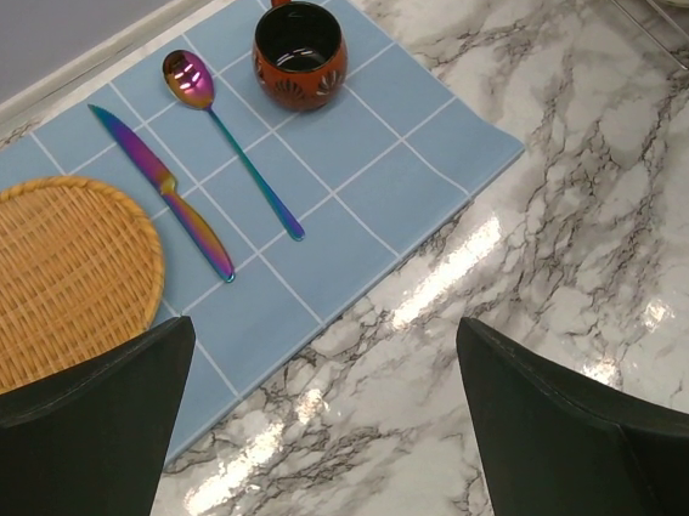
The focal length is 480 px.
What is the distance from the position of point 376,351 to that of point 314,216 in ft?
0.405

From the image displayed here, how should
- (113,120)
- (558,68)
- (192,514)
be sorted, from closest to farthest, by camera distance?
(192,514) < (113,120) < (558,68)

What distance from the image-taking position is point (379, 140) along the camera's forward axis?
1.405 feet

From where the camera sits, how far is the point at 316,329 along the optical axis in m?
0.368

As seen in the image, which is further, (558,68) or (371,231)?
(558,68)

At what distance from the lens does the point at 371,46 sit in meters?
0.462

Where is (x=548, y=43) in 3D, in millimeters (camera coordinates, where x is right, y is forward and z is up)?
(201, 470, 211)

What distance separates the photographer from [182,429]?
0.344 meters

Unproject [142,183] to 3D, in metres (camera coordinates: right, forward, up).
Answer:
(-0.174, 0.409, 0.064)

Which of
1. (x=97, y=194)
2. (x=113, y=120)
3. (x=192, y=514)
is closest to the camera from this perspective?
(x=192, y=514)

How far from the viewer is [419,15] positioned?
1.568 feet

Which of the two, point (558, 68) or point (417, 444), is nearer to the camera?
point (417, 444)

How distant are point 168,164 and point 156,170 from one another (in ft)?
0.040

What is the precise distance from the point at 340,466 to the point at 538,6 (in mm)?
475

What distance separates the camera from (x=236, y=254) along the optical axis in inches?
15.40

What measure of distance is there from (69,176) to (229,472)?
0.266 metres

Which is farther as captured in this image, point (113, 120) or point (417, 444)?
point (113, 120)

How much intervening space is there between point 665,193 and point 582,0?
22.1 centimetres

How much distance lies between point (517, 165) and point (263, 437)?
313 millimetres

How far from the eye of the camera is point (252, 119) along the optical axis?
0.432 meters

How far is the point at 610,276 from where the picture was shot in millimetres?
394

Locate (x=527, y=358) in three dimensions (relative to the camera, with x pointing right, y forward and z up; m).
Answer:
(0.041, 0.106, -0.023)

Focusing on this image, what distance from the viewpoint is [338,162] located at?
1.378 feet
